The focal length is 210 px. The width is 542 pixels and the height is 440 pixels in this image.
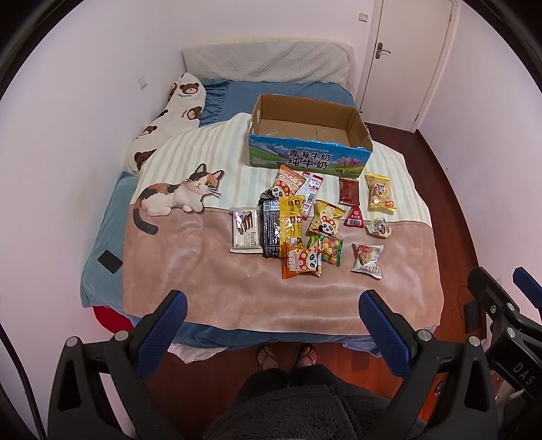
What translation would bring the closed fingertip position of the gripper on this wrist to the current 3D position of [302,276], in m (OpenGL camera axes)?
(0.052, -0.050, -0.221)

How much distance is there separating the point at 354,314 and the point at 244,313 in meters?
0.186

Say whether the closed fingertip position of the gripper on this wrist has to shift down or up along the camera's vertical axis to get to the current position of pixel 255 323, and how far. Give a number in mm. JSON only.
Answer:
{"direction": "down", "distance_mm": 122}

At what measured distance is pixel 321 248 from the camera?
1.209ft

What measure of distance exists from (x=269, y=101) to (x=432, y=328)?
0.670 metres

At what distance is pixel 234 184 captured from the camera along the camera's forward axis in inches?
17.26

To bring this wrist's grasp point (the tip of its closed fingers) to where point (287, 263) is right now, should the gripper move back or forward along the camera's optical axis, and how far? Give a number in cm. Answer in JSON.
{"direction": "forward", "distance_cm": 22.1}

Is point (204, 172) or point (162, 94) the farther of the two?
point (162, 94)

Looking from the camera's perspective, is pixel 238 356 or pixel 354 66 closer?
pixel 238 356

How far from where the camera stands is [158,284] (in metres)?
0.348

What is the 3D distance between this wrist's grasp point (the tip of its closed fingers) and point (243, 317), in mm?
226

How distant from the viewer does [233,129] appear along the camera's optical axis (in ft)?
1.726

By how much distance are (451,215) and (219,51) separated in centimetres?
259.6

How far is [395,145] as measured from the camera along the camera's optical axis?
5.902 feet

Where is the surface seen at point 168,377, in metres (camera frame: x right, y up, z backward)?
(-0.492, -0.708, -0.694)

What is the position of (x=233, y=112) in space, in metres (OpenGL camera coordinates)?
(-0.281, 0.824, -1.325)

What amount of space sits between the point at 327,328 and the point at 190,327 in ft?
0.783

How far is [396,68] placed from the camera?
1306 mm

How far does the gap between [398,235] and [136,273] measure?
0.563 meters

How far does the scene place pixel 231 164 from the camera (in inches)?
18.17

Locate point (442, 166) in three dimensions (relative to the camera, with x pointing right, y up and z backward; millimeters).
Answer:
(1812, 645, -1601)

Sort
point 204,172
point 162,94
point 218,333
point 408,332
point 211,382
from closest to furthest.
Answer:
point 408,332 < point 218,333 < point 204,172 < point 211,382 < point 162,94

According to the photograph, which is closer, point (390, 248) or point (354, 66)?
point (390, 248)

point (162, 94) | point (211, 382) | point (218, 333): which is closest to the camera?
point (218, 333)

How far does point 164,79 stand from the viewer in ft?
3.868

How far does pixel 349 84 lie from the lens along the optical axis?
1.579 metres

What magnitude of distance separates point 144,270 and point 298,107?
0.554 m
